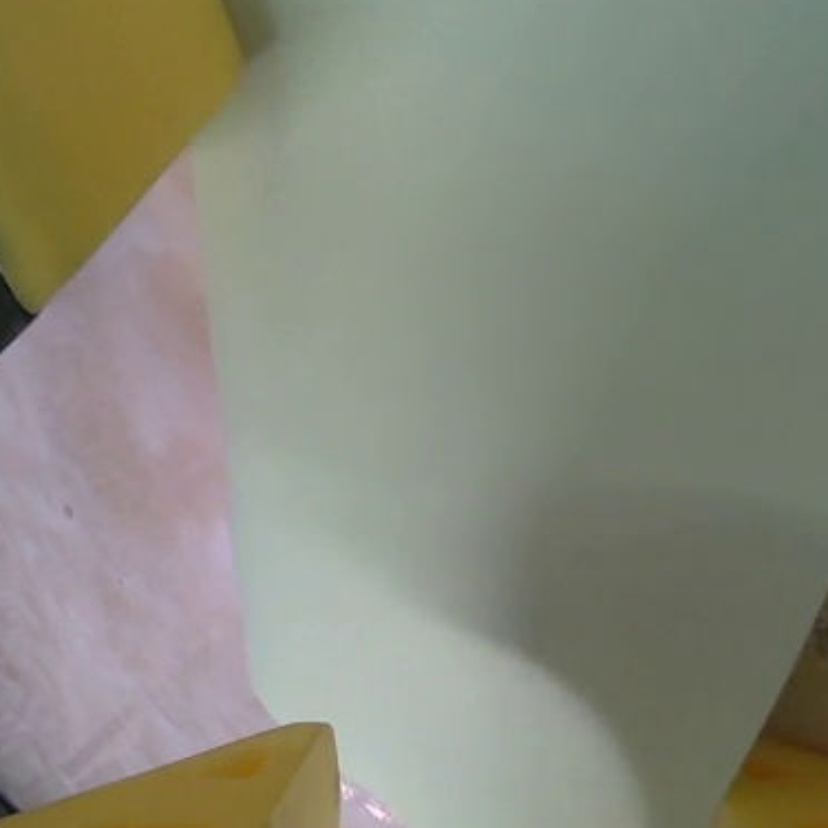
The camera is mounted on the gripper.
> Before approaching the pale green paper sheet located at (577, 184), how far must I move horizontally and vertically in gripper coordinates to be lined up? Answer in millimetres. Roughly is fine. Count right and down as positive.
(6, -59)
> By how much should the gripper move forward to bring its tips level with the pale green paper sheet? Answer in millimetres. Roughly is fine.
10
